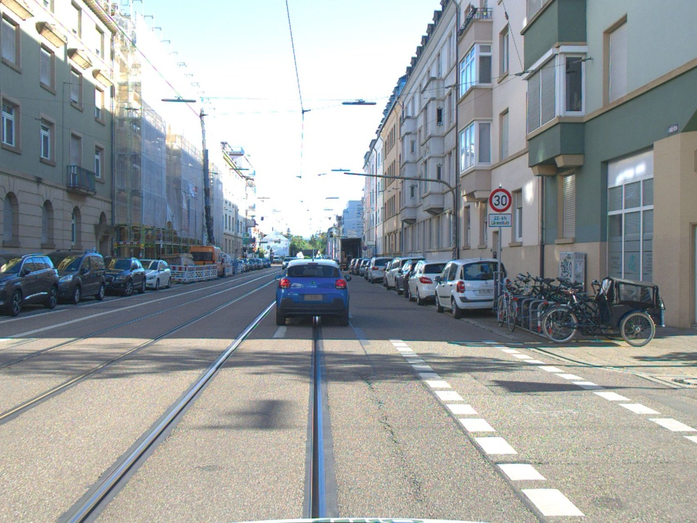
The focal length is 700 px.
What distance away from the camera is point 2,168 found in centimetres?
2691

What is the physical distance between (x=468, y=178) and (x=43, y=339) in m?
23.2

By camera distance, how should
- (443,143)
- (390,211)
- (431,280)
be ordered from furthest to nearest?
(390,211) > (443,143) > (431,280)

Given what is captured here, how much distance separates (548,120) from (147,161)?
1116 inches

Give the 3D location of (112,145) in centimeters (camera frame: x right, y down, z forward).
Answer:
(-1415, -661, 4175)

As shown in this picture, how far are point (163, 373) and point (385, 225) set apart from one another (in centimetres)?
6994

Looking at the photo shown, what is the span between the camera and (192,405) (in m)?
7.34

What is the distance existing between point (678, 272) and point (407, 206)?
39.4m

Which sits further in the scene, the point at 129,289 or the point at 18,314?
the point at 129,289

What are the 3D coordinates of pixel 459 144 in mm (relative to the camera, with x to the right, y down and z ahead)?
(5360, -5382, 33979)

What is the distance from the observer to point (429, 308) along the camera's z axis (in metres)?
21.8

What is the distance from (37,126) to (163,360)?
942 inches

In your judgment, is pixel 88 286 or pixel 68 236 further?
pixel 68 236

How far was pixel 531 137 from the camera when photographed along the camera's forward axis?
915 inches

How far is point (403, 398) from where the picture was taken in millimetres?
7709

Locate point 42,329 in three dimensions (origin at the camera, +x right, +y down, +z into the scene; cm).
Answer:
(-647, 138, 1476)

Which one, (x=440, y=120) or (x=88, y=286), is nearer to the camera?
(x=88, y=286)

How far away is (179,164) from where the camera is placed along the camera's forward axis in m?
53.7

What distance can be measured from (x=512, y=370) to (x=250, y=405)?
13.1ft

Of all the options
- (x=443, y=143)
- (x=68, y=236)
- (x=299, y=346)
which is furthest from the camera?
(x=443, y=143)

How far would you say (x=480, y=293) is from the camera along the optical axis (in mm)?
19141

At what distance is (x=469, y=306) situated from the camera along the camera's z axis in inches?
772

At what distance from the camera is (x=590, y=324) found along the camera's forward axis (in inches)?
521
